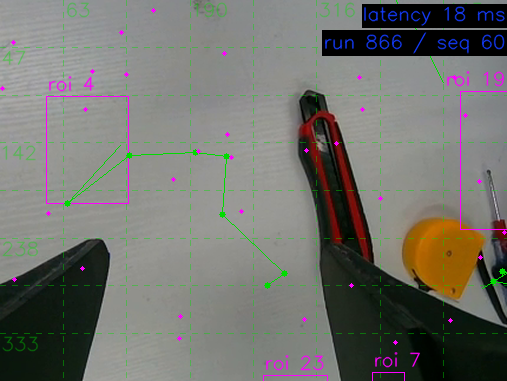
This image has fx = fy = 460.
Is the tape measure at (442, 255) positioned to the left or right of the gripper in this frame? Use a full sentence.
Horizontally, the tape measure at (442, 255) is offset from the gripper to the right.
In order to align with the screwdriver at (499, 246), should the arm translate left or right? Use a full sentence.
In this image, the screwdriver at (499, 246) sits on the gripper's right.
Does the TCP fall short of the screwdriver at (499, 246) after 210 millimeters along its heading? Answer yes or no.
no
